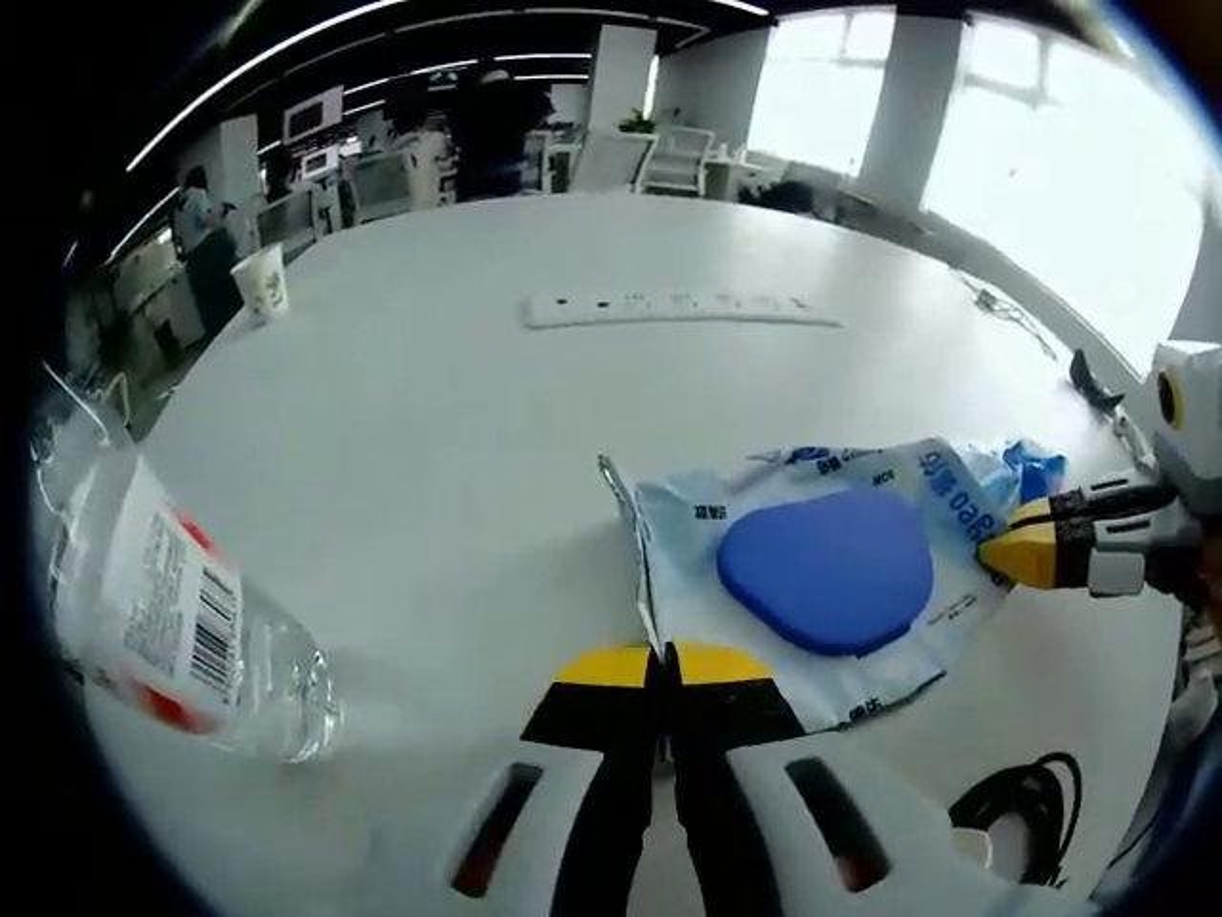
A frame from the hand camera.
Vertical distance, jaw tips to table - 0.7 in
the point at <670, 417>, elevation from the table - 0.0 in
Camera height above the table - 5.6 in
